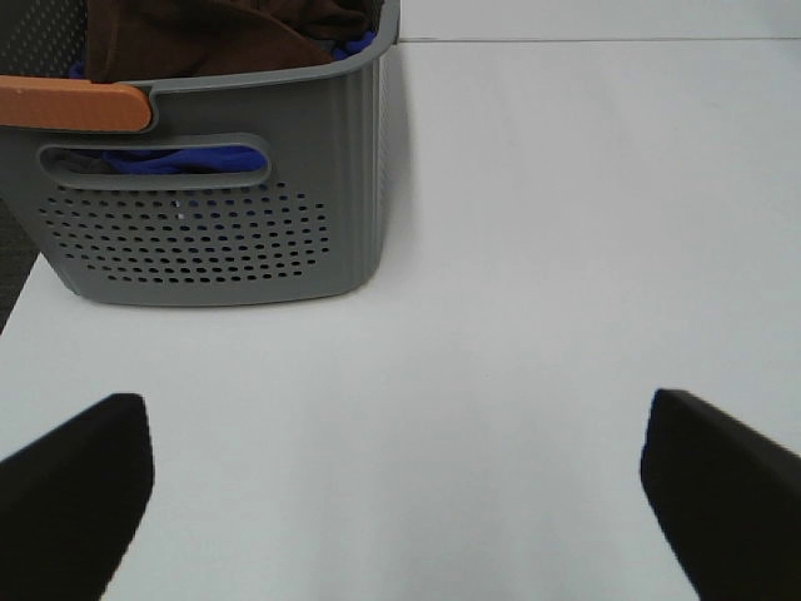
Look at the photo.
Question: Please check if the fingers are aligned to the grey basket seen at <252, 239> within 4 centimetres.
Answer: no

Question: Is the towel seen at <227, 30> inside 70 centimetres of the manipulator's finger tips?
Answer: yes

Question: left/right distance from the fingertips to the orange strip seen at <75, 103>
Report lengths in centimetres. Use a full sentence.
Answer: The left/right gap between the gripper fingers and the orange strip seen at <75, 103> measures 14.7 centimetres left.

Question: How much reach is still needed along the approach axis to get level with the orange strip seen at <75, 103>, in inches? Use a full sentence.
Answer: Along the tool axis, the orange strip seen at <75, 103> sits beyond the tool tip by 7.8 inches.

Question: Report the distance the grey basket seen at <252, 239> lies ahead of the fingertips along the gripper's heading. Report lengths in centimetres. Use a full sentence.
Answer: Ignoring sideways offset, the grey basket seen at <252, 239> is ahead of the fingertips along the gripper's pointing direction by 26.7 centimetres.

